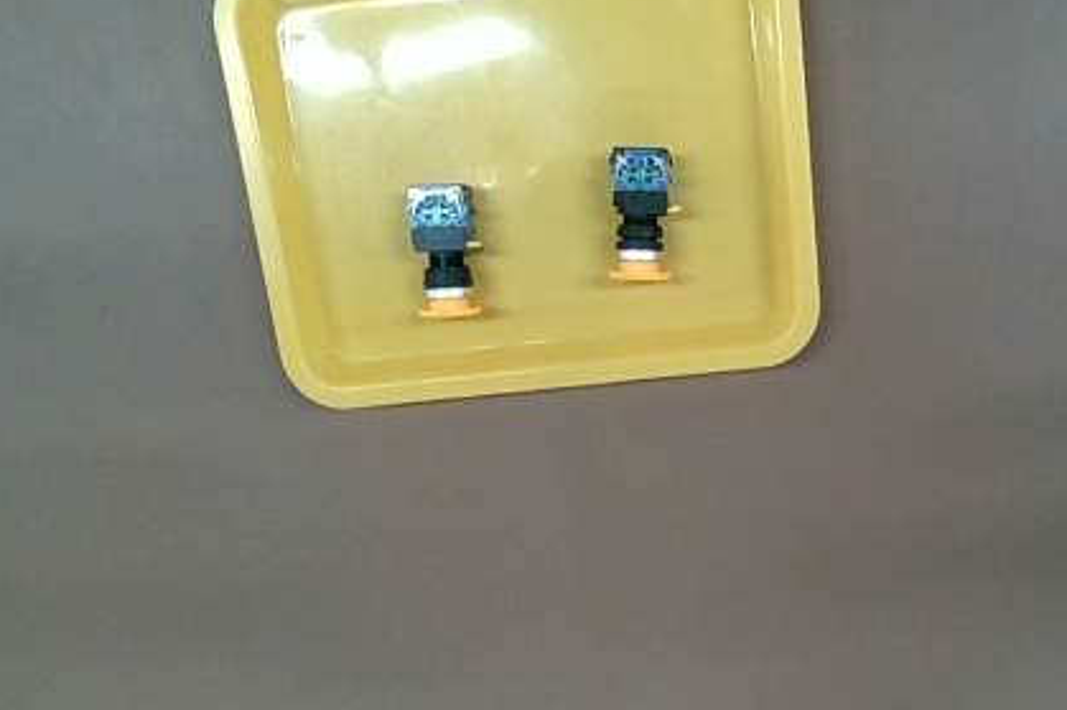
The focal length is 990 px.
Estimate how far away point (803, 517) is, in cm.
65.7
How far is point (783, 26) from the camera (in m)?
0.560
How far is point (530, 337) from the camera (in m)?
0.633
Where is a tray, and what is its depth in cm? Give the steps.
Location: (490, 57)
Opposite edges: (247, 190), (806, 125)
Span in pixels = √((806 - 247)² + (190 - 125)²) = 563 px
Physical span ≈ 33.3 cm
Depth = focal length · physical span / span in pixels = 990 · 33.3 / 563 = 58.6 cm
